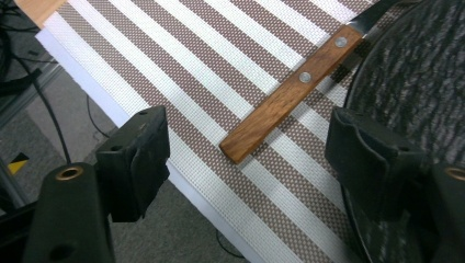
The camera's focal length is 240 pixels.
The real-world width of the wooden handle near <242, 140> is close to 13 mm.
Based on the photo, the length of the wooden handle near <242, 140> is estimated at 98 mm.
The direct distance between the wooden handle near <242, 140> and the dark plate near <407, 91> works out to 91 mm.
